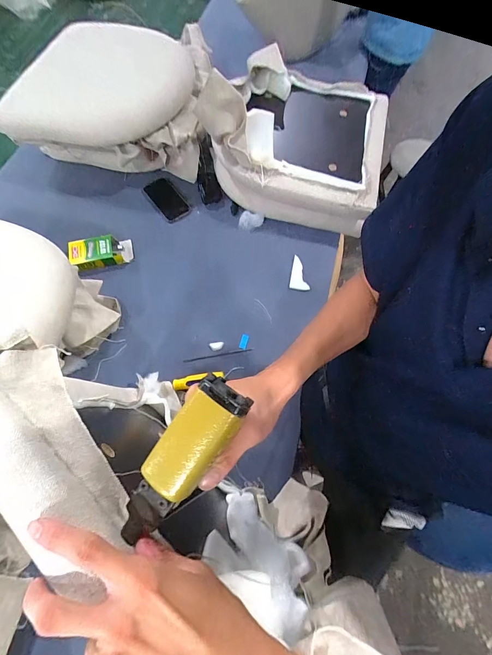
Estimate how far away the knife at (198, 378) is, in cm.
71.0
